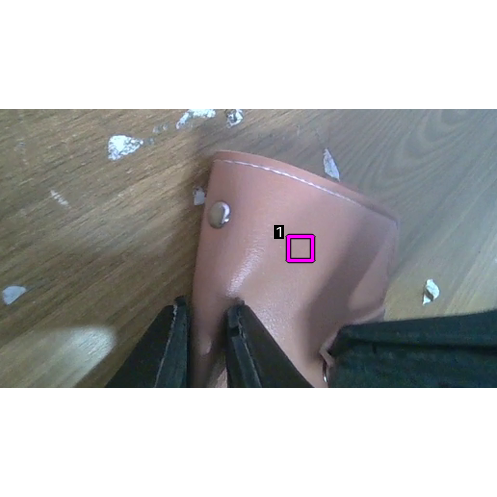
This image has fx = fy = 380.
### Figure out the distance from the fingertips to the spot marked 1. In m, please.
0.033

